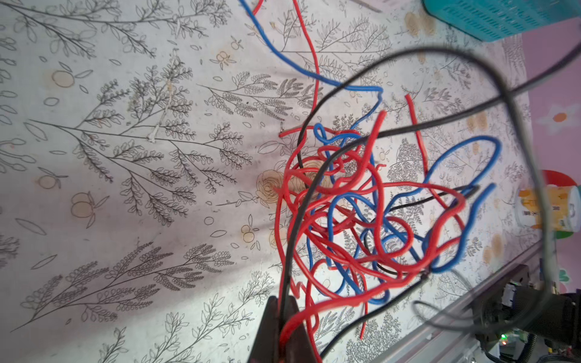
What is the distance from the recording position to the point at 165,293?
0.432 feet

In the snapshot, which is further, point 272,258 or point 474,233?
point 474,233

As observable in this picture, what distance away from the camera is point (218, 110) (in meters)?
0.151

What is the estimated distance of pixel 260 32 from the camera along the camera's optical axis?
6.61 inches

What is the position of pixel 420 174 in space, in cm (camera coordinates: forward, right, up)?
(25.8, 17.6, 1.9)

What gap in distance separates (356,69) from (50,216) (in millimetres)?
265

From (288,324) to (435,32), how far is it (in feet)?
1.300

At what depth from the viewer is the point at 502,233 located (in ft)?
1.180

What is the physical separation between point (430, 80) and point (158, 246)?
36.3 cm

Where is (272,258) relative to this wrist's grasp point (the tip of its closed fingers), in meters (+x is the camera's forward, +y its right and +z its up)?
(0.071, -0.007, -0.001)

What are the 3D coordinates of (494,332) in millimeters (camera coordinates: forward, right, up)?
(299, 315, -195)

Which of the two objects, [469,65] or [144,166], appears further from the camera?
[469,65]

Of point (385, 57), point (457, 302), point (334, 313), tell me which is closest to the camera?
point (334, 313)

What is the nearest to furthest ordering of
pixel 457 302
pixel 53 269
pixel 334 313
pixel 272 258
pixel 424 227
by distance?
pixel 53 269, pixel 272 258, pixel 334 313, pixel 424 227, pixel 457 302

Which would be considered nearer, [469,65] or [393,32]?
[393,32]

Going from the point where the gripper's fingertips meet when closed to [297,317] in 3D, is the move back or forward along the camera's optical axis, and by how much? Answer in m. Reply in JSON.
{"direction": "back", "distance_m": 0.018}

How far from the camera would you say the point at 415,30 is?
26.5cm

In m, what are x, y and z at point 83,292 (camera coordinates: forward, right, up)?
(0.114, -0.112, -0.053)

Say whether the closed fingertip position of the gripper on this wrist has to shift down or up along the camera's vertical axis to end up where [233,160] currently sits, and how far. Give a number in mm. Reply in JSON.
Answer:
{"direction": "up", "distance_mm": 72}

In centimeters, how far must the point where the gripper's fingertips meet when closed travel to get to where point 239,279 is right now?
6.8

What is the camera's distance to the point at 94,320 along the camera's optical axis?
4.57 inches

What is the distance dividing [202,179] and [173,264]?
0.056 meters

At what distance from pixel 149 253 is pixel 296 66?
179mm

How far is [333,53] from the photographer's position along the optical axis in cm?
20.2

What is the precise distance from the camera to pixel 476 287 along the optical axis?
31.1cm

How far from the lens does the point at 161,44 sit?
0.136 meters

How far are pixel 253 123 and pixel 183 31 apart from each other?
0.074m
